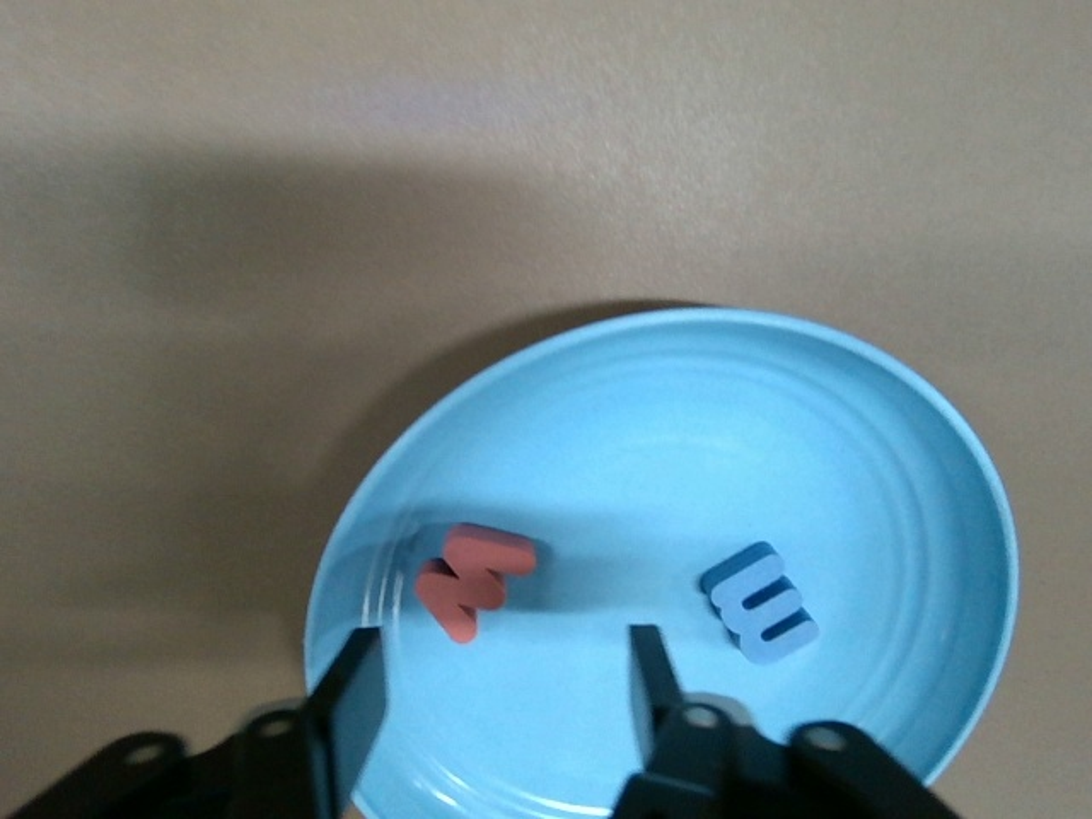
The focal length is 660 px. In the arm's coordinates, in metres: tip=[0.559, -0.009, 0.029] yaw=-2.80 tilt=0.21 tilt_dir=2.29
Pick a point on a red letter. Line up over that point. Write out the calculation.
Red letter: pixel (475, 582)
Where the gripper would land: (504, 606)
Gap right in the picture ≈ -0.008 m
Gap up in the picture ≈ 0.008 m
Picture right, in the arm's axes = (cos(yaw), sin(yaw)) = (cos(-2.80), sin(-2.80)) = (-0.942, -0.335)
Picture up, in the arm's axes = (-sin(yaw), cos(yaw)) = (0.335, -0.942)
Move = gap right * picture right + gap up * picture up = -0.008 * (-0.942, -0.335) + 0.008 * (0.335, -0.942) = (0.010, -0.005) m
New position = tip + move = (0.559, -0.009) + (0.010, -0.005) = (0.569, -0.014) m
Distance to move = sqrt(0.010^2 + (-0.005)^2) = 0.011 m
Lined up before the move (within 0.02 m)? 0.011 < 0.02, so yes
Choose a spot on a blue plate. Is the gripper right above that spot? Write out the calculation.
Blue plate: pixel (683, 444)
Where the gripper would land: (504, 606)
Gap right in the picture ≈ 0.051 m
Gap up in the picture ≈ 0.044 m
Picture right, in the arm's axes = (cos(yaw), sin(yaw)) = (cos(-2.80), sin(-2.80)) = (-0.942, -0.335)
Picture up, in the arm's axes = (-sin(yaw), cos(yaw)) = (0.335, -0.942)
Move = gap right * picture right + gap up * picture up = 0.051 * (-0.942, -0.335) + 0.044 * (0.335, -0.942) = (-0.033, -0.059) m
New position = tip + move = (0.559, -0.009) + (-0.033, -0.059) = (0.526, -0.068) m
Distance to move = sqrt((-0.033)^2 + (-0.059)^2) = 0.068 m
Lined up (within 0.02 m)? 0.068 >= 0.02, so no
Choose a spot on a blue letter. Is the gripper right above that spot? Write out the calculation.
Blue letter: pixel (760, 604)
Where the gripper would land: (504, 606)
Gap right in the picture ≈ 0.074 m
Gap up in the picture ≈ -0.006 m
Picture right, in the arm's axes = (cos(yaw), sin(yaw)) = (cos(-2.80), sin(-2.80)) = (-0.942, -0.335)
Picture up, in the arm's axes = (-sin(yaw), cos(yaw)) = (0.335, -0.942)
Move = gap right * picture right + gap up * picture up = 0.074 * (-0.942, -0.335) + (-0.006) * (0.335, -0.942) = (-0.072, -0.019) m
New position = tip + move = (0.559, -0.009) + (-0.072, -0.019) = (0.487, -0.028) m
Distance to move = sqrt((-0.072)^2 + (-0.019)^2) = 0.074 m
Lined up (within 0.02 m)? 0.074 >= 0.02, so no
